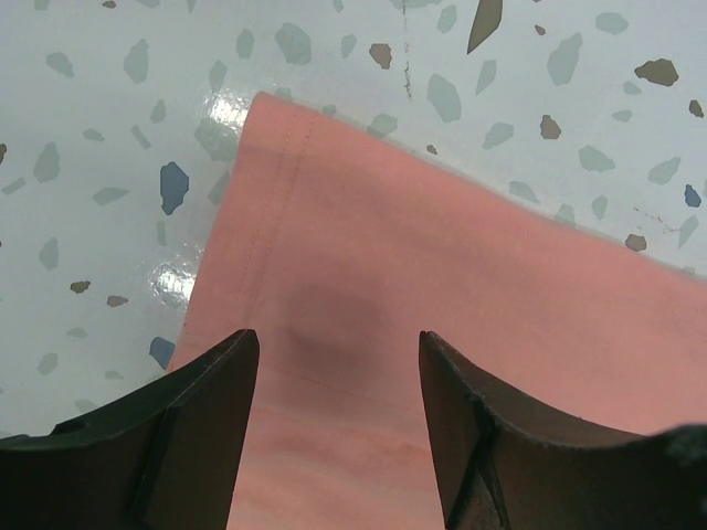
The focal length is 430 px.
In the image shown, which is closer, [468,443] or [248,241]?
[468,443]

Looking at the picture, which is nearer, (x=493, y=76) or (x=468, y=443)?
(x=468, y=443)

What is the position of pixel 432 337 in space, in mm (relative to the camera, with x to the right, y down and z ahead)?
(22, 21, 135)

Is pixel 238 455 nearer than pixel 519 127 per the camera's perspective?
Yes

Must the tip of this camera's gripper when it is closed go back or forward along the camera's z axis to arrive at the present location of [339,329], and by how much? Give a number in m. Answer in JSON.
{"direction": "forward", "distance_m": 0.043}

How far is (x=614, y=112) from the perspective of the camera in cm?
18.5

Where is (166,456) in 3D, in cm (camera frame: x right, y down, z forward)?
(-3.5, 3.3, 7.6)

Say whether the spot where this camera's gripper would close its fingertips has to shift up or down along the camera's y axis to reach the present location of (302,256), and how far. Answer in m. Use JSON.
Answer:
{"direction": "up", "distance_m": 0.030}

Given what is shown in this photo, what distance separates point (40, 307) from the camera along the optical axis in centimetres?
18.6

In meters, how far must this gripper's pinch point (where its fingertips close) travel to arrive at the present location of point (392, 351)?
0.05

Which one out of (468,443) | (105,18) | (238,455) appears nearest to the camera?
(468,443)

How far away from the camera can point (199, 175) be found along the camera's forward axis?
0.18 metres

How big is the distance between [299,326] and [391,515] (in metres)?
0.10

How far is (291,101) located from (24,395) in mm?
177

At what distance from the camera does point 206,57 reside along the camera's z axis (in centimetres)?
17.5

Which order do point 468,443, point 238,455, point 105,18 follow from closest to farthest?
point 468,443
point 238,455
point 105,18

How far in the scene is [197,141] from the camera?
0.18 metres

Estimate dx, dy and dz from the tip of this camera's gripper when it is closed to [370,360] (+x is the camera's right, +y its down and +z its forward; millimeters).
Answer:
(13, 17, 46)

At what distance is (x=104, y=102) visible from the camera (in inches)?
6.93

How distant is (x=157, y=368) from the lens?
193 millimetres

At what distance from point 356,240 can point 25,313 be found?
148mm

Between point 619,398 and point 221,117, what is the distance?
0.22 metres

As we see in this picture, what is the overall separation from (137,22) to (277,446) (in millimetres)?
190

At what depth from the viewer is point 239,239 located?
0.605 ft

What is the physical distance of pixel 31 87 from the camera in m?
0.17

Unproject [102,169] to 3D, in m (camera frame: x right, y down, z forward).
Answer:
(-0.109, -0.042, 0.180)
